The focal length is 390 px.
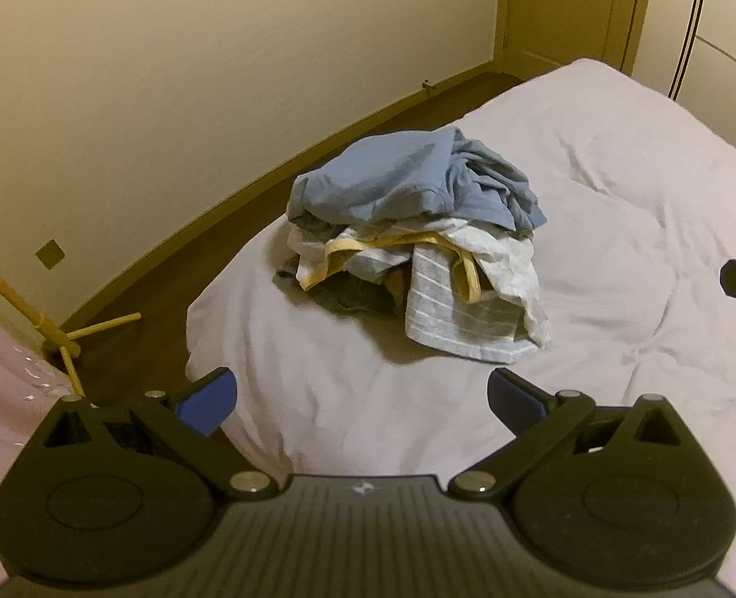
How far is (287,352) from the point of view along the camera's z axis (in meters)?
0.466

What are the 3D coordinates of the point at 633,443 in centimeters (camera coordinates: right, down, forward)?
(5.5, 3.1, 6.1)

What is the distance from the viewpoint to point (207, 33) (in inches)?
36.78

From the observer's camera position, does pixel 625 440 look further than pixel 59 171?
No

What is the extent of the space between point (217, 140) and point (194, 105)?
18.3cm

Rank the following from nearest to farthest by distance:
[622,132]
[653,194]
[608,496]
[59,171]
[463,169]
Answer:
[608,496], [463,169], [653,194], [622,132], [59,171]

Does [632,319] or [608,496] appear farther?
[632,319]

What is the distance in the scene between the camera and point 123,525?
4.3cm

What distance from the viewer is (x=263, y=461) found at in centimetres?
45.7

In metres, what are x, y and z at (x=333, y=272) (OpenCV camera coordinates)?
(-0.040, -0.031, 0.446)

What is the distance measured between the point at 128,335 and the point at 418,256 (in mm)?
1256

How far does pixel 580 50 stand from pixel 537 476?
2.636m

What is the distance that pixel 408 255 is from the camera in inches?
15.54

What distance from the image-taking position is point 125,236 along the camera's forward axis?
3.875ft

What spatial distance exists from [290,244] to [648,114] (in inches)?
40.39

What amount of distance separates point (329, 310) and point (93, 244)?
1.124 meters

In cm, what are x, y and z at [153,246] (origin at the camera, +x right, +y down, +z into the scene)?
(-83.1, -19.6, 130.4)

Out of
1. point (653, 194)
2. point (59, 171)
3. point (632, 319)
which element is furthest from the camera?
point (59, 171)

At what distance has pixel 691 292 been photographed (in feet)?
1.636

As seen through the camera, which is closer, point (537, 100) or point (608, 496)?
point (608, 496)

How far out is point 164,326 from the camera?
4.030ft

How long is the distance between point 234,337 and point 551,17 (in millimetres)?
2537

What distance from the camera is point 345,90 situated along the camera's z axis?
5.058 ft
